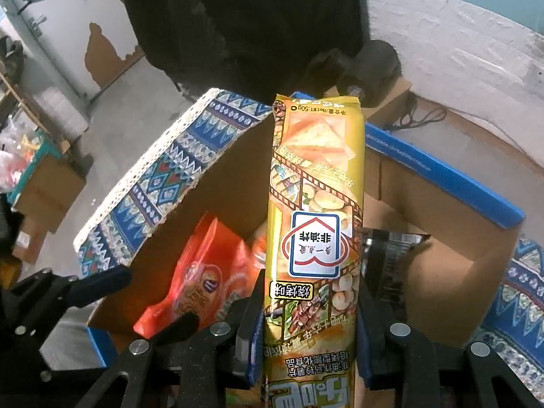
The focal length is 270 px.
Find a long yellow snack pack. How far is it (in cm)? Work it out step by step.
Pixel: (316, 201)
Endpoints: (266, 295), (356, 300)
Apparent size = sqrt((356 - 266)**2 + (300 - 295)**2) = 90 px
Physical size ~ 3.2 cm
Distance from the camera = focal length * physical size / apparent size = 270 * 3.2 / 90 = 9.6 cm
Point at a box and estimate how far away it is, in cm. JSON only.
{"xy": [413, 191], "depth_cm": 22.8}
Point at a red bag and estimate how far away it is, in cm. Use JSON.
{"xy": [212, 274], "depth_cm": 23.8}
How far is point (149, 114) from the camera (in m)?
1.20
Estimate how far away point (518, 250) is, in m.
0.22
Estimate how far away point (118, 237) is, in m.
0.34
